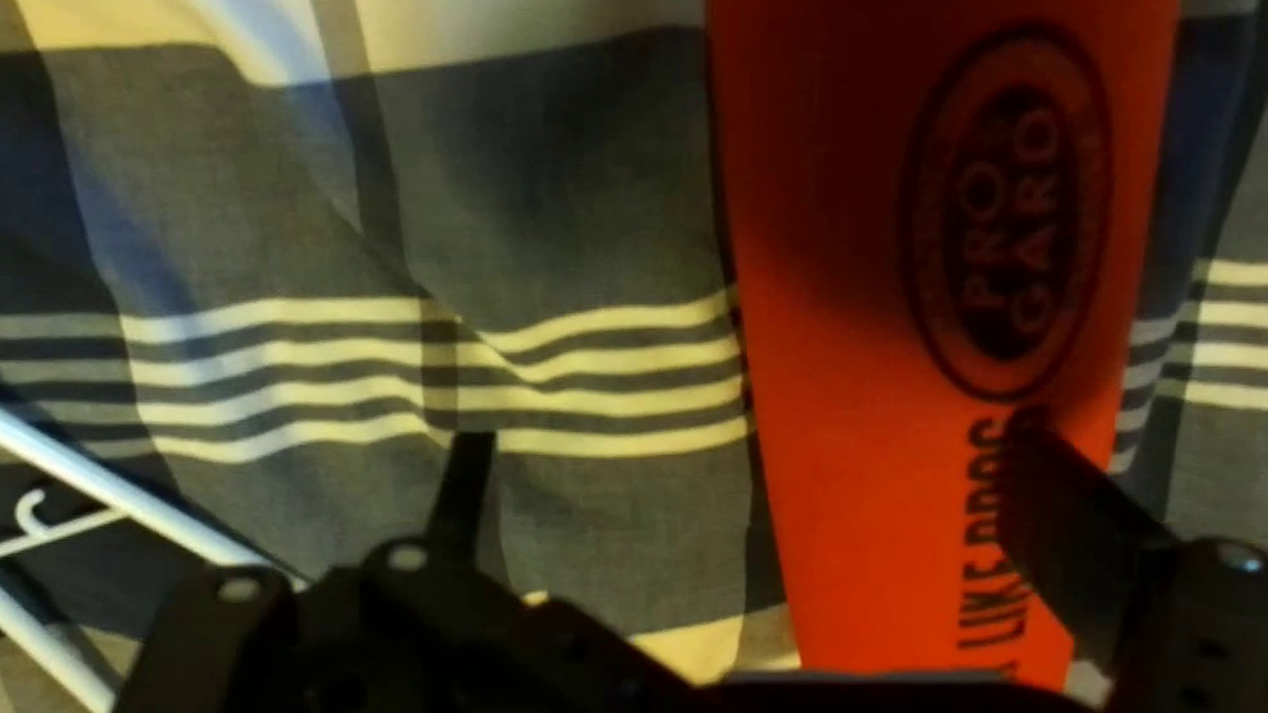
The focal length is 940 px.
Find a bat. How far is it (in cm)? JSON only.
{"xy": [871, 330], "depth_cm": 18.5}
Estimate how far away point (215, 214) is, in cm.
20.9
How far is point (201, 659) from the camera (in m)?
0.096
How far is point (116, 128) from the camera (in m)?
0.200
